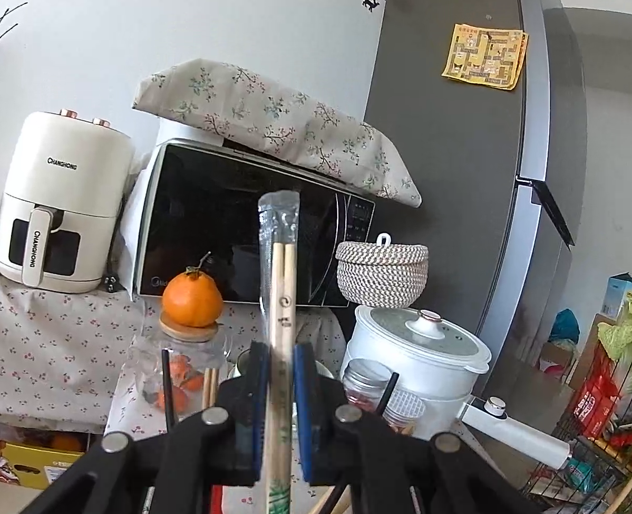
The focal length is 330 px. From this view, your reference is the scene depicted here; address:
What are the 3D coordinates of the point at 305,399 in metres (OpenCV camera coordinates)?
(-0.002, 0.038, 0.081)

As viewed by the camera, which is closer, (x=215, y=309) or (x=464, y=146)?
(x=215, y=309)

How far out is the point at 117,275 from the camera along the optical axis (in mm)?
508

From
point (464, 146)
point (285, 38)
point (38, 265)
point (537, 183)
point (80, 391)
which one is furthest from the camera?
point (285, 38)

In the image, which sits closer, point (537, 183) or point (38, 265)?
point (38, 265)

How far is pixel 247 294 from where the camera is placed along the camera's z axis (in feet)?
1.88

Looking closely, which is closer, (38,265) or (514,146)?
(38,265)

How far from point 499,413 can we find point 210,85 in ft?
2.09

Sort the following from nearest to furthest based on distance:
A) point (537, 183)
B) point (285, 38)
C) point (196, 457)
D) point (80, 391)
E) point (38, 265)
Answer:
1. point (196, 457)
2. point (38, 265)
3. point (80, 391)
4. point (537, 183)
5. point (285, 38)

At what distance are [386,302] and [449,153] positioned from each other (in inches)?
18.12

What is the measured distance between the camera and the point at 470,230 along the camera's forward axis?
0.68 metres

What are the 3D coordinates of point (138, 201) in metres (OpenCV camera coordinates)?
(-0.284, -0.093, 0.463)

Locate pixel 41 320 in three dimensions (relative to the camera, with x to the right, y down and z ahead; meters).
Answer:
(-0.438, 0.099, 0.376)

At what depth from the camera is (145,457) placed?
5.7 centimetres

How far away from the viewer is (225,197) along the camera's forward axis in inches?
19.45

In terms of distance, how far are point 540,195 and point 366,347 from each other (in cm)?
51.6

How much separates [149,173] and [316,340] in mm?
505

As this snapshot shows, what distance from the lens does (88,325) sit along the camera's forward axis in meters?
0.43

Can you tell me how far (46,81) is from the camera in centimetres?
46.6

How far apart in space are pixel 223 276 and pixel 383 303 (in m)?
0.27

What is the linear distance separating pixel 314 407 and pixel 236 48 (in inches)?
35.92

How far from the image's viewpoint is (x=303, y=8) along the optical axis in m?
0.80

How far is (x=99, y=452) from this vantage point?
0.166 ft
